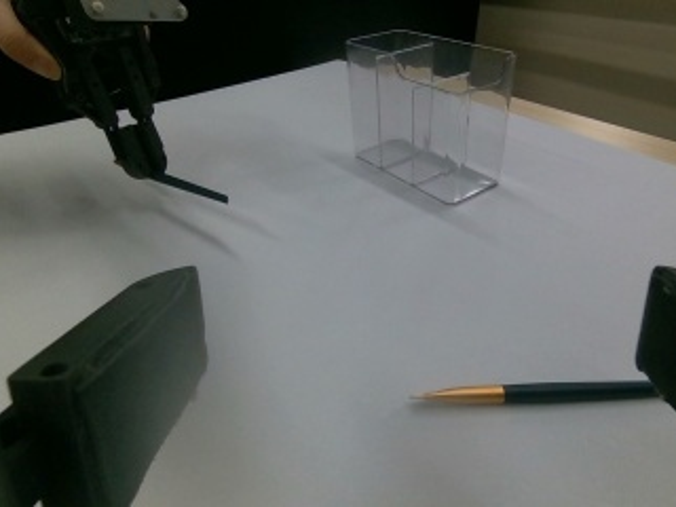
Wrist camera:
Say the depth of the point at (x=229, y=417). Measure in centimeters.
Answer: 21.2 cm
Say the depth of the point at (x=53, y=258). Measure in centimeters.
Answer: 33.1 cm
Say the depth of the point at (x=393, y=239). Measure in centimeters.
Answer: 31.1 cm
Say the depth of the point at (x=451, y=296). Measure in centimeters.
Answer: 26.0 cm
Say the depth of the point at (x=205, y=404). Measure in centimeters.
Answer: 21.9 cm
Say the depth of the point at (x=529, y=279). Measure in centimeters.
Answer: 26.4 cm
